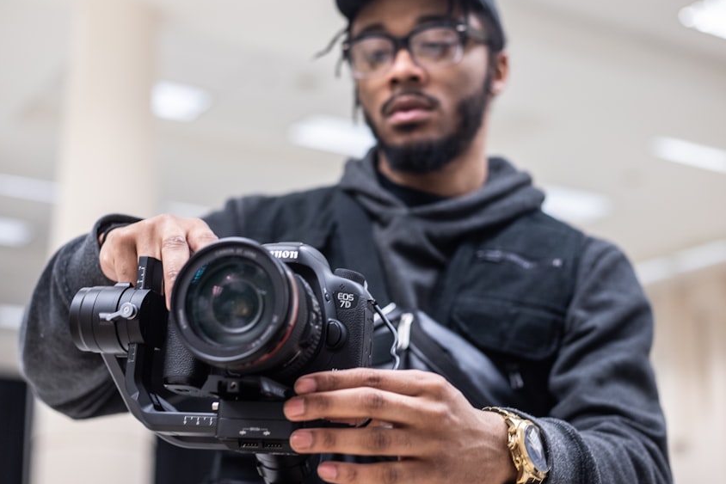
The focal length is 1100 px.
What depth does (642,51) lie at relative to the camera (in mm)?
5888

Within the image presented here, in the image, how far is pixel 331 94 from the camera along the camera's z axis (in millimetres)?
6506

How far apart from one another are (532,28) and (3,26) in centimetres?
274

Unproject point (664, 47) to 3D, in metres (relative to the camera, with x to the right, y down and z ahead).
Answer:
(1.61, -1.04, 5.88)

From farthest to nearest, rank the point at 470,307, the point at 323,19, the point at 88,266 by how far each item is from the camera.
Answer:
1. the point at 323,19
2. the point at 470,307
3. the point at 88,266

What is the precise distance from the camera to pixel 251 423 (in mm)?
980

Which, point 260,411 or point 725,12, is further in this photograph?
point 725,12

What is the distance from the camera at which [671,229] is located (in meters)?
8.83

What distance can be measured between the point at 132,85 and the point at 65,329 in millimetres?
3870

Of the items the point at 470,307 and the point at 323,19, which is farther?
the point at 323,19

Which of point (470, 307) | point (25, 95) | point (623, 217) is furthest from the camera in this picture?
point (623, 217)

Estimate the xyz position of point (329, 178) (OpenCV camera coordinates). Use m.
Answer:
(-0.24, -0.45, 7.85)

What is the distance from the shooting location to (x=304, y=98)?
6.57m

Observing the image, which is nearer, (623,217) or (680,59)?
(680,59)

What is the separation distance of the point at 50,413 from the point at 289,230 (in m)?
3.40

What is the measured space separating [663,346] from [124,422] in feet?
22.0

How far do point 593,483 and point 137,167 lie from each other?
402 centimetres

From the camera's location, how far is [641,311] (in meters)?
1.51

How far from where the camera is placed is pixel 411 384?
38.4 inches

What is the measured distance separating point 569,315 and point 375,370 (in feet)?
1.98

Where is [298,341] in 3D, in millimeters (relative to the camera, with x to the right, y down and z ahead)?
(-56, 87, 956)

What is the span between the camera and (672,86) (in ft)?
20.2

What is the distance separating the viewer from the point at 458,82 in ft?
5.71
